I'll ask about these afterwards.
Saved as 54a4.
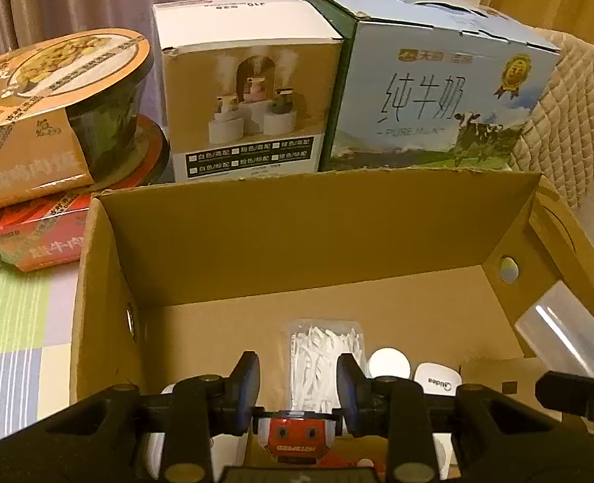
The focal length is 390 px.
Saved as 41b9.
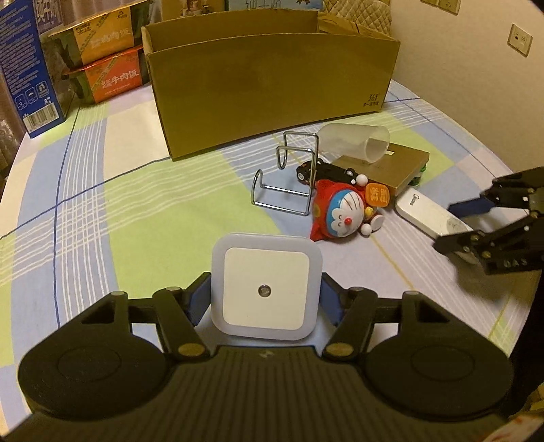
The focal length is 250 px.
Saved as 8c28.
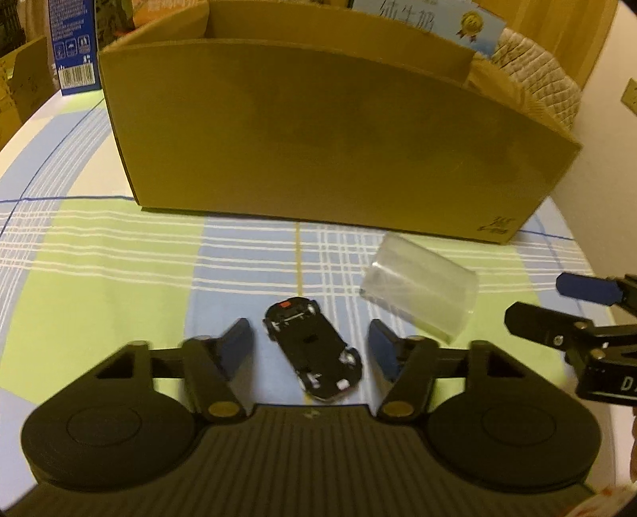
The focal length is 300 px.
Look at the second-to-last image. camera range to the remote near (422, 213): 0.218 m
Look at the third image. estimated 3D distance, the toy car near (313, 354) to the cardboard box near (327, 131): 0.119 m
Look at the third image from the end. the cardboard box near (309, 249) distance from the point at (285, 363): 0.083 m
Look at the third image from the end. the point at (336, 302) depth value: 0.323 m
